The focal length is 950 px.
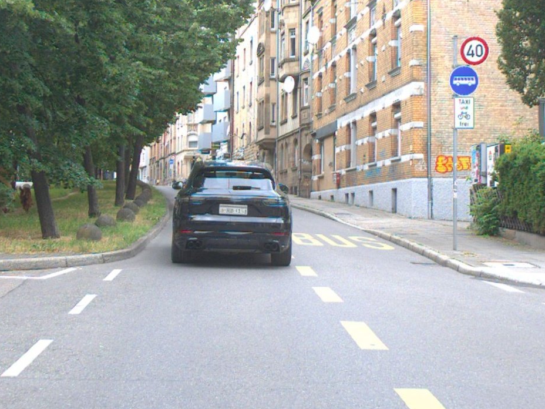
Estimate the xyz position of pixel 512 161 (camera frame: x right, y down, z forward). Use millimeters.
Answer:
(5473, -944, 21766)

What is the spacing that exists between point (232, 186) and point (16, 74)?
4.43m

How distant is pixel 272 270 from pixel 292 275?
0.78 metres

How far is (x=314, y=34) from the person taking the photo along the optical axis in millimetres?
50156

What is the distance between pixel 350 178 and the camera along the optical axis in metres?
43.9

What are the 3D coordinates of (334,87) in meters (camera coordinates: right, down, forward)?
(3.14, -5.66, 48.17)

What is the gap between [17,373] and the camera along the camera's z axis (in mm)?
7005

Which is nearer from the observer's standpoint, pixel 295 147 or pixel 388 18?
pixel 388 18

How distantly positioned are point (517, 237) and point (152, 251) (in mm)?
9213

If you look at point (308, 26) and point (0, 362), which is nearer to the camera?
point (0, 362)

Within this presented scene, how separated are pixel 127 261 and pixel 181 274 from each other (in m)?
2.18

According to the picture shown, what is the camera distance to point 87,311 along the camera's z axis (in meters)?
10.1

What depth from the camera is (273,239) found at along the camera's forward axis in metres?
14.5

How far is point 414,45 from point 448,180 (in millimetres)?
4698

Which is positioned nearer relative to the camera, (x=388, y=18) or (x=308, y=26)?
(x=388, y=18)

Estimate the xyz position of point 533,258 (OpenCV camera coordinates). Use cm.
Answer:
(488, 96, 1792)

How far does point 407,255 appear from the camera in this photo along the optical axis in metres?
19.6

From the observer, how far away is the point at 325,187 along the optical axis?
166ft

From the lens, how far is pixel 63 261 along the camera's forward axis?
1436cm

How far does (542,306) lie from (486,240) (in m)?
10.2

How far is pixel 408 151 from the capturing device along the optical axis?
113ft

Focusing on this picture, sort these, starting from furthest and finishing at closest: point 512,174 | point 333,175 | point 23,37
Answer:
point 333,175 > point 512,174 > point 23,37

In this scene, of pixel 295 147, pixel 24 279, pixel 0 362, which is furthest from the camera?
pixel 295 147
